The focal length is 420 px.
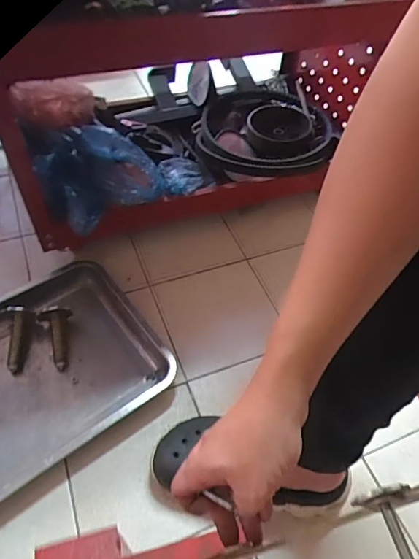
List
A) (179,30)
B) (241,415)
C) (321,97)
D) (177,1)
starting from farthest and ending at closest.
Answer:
(321,97)
(177,1)
(179,30)
(241,415)

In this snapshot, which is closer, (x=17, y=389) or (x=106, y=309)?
(x=17, y=389)

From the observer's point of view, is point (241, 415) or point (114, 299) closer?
point (241, 415)

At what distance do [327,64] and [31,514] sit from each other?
0.928 meters

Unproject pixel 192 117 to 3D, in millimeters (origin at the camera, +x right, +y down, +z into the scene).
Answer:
(-35, -333, 865)

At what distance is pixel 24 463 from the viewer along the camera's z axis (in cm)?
55.4

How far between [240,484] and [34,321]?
0.519 meters

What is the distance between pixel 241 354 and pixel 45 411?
1.016 ft

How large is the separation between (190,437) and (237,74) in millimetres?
757

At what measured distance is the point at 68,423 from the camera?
59.0cm

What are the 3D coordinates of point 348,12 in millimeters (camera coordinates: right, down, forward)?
(192, -368, 579)

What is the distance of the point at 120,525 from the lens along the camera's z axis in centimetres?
52.8

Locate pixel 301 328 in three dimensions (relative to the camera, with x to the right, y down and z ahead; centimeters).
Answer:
(5.7, 3.0, 26.0)

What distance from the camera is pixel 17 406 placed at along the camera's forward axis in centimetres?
59.7

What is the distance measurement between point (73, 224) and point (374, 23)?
0.533m

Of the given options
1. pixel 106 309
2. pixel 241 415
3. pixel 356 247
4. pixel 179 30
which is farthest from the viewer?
pixel 106 309

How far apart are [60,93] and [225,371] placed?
530 mm

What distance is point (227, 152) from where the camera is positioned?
762 millimetres

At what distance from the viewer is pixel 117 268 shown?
0.744m

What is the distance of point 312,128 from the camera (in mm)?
847

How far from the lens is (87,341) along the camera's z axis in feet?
2.230

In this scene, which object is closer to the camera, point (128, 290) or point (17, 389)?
point (17, 389)

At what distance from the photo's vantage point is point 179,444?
55.2 cm
